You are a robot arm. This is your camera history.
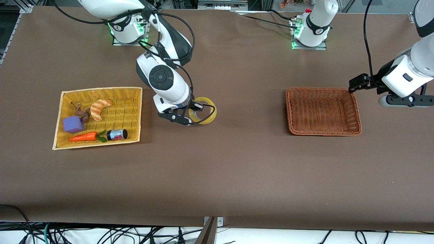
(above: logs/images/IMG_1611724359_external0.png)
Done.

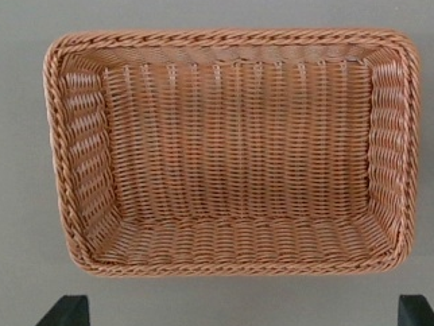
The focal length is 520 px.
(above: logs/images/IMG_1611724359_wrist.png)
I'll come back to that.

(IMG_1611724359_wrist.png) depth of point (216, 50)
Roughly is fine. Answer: 49 cm
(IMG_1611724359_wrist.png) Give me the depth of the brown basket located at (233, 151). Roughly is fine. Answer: 55 cm
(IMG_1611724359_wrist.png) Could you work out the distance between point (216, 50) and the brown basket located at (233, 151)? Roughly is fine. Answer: 11 cm
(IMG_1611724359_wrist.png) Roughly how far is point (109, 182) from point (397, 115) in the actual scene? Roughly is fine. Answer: 31 cm
